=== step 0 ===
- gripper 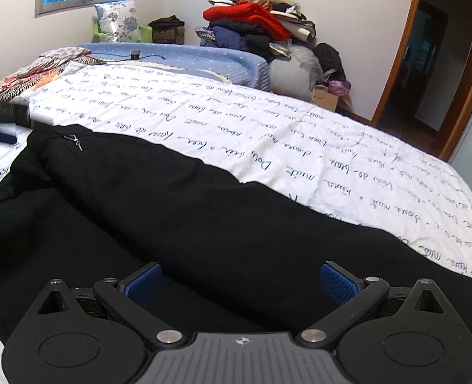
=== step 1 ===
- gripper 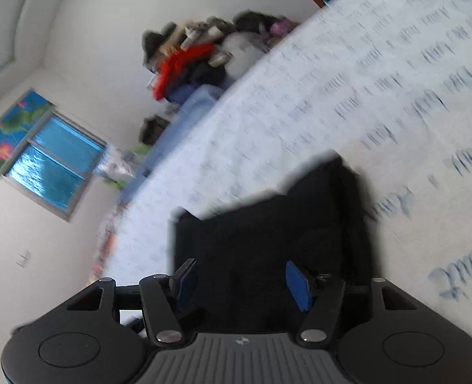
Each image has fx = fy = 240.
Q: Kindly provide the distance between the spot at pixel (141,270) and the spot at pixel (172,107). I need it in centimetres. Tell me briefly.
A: About 206 centimetres, straight-line.
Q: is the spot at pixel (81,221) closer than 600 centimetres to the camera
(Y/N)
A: Y
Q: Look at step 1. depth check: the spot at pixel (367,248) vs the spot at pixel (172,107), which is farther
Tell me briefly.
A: the spot at pixel (172,107)
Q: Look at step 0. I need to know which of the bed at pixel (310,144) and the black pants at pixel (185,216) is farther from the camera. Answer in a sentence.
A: I'd go with the bed.
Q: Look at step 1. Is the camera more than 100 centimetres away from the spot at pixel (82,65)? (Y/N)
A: Y
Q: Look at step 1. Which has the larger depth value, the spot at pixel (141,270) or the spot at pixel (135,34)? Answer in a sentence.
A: It's the spot at pixel (135,34).
